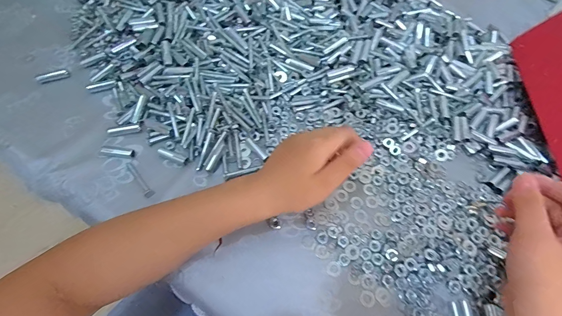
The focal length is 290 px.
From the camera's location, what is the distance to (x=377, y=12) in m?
0.519

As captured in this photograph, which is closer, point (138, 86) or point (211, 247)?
point (211, 247)

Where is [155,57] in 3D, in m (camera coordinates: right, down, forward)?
(-0.185, -0.148, 0.435)

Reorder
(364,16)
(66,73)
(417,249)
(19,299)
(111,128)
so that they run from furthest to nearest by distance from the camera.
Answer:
(364,16) > (66,73) > (111,128) > (417,249) > (19,299)

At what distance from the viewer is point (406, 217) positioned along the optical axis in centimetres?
35.9

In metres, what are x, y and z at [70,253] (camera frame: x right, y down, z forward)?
(-0.197, 0.090, 0.276)

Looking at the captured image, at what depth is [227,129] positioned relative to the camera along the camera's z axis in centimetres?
39.2

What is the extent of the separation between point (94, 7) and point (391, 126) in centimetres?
51.4

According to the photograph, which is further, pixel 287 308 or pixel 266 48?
pixel 266 48

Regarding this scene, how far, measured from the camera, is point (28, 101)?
0.409 metres

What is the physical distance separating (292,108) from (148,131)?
0.200 meters

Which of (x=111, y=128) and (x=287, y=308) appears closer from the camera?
(x=287, y=308)

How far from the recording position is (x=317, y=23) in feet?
1.644

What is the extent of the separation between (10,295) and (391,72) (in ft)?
1.647

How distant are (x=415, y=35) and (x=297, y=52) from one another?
201mm

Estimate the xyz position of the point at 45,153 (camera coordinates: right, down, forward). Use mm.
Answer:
(-295, -5, 368)

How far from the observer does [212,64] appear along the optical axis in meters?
0.435

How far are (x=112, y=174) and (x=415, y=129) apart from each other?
1.316ft

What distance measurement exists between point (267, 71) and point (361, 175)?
0.207m

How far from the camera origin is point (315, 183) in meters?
0.274

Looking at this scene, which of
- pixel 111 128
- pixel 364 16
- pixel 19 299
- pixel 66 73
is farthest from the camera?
pixel 364 16

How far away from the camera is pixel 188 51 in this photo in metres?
0.449

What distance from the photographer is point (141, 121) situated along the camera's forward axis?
396 millimetres
